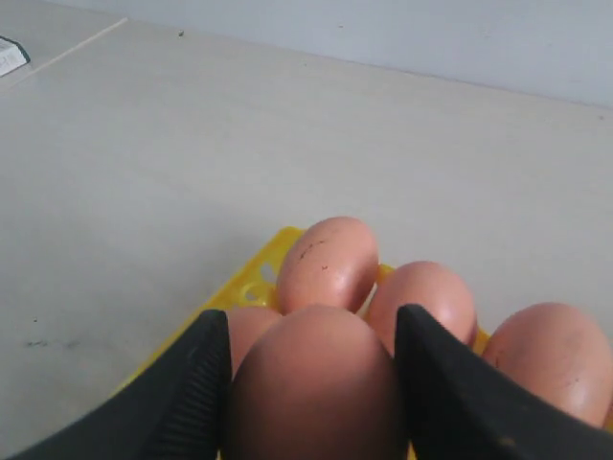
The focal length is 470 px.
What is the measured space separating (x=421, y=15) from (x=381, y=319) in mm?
289

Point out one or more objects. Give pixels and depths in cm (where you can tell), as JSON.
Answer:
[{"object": "pale tabletop", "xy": [192, 144], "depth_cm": 40.7}, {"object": "yellow tray", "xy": [257, 280]}, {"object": "light wall", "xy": [431, 39], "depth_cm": 39.3}, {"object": "brown egg", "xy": [311, 393], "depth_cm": 9.5}]

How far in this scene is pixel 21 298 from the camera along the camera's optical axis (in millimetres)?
315

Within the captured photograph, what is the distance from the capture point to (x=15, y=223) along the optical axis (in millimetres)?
371

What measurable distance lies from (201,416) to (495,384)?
5.5 centimetres

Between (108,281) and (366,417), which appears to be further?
(108,281)

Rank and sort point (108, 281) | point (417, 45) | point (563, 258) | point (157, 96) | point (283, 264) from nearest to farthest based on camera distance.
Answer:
point (283, 264) < point (563, 258) < point (108, 281) < point (417, 45) < point (157, 96)

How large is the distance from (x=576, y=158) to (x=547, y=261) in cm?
9.3

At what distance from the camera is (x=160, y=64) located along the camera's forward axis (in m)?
0.523

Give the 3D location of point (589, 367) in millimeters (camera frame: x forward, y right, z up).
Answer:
(151, 90, -50)

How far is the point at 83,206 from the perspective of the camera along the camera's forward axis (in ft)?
1.220

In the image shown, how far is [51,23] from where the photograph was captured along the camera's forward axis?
667 mm

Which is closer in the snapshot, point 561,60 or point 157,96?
point 561,60

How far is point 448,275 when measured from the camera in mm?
185

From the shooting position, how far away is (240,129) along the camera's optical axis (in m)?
0.410

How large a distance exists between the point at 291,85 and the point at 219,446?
38.3 centimetres

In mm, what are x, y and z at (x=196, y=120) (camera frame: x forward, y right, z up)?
(433, -99, 83)

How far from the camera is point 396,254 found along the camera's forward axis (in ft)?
0.944
